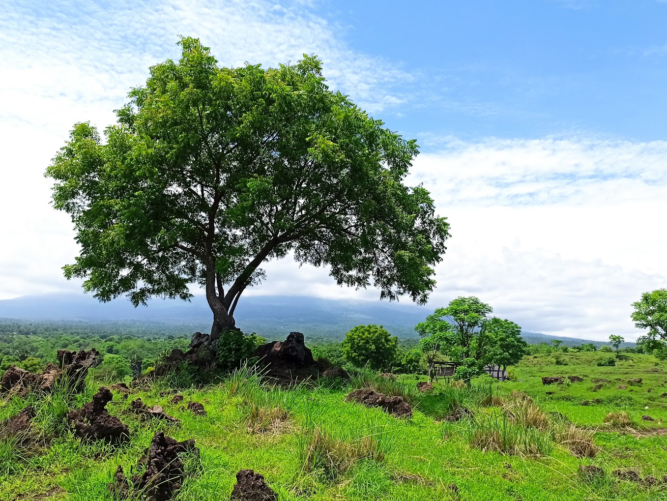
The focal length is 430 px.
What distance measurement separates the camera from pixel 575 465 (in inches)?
305

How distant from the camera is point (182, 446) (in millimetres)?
6373

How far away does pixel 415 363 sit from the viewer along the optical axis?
49847 millimetres

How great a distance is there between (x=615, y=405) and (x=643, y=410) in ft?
8.64

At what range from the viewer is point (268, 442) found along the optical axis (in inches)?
315

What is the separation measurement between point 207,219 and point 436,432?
1413 centimetres

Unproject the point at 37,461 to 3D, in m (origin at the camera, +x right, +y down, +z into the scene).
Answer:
(-4.54, 3.24, 6.57)

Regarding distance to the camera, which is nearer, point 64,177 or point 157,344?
point 64,177

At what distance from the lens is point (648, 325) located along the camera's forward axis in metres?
35.0

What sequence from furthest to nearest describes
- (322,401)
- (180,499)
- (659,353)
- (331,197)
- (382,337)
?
(382,337) → (659,353) → (331,197) → (322,401) → (180,499)

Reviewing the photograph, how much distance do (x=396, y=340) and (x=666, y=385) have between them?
2943cm

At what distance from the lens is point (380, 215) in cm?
1760

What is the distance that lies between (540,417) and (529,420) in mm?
330

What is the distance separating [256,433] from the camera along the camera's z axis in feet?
28.0

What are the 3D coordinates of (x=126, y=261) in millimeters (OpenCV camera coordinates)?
(-9031, 468, 18705)

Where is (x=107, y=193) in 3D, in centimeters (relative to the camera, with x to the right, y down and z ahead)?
(-895, -224, 1708)

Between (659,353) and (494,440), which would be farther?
(659,353)

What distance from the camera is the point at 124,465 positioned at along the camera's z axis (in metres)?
6.49

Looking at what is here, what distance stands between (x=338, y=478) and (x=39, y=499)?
4.00 metres

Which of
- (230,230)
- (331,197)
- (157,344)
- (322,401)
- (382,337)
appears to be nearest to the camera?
(322,401)

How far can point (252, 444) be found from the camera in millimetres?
7935

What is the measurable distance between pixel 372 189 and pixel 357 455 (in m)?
11.6

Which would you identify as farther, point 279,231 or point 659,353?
point 659,353
